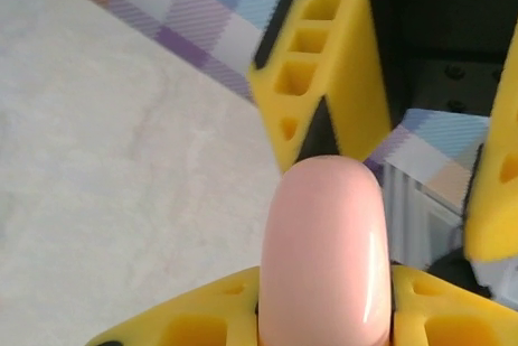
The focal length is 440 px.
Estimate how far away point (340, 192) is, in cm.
6.7
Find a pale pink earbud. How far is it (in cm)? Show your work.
Position in the image: (325, 272)
Edge pixels: (260, 276), (389, 276)
Span in pixels = 389 - 260 = 129 px
Real span: about 1.9 cm
Distance from the camera = focal length * real span / span in pixels = 440 * 1.9 / 129 = 6.5 cm
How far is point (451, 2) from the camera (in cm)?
13.7
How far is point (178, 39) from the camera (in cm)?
71.4
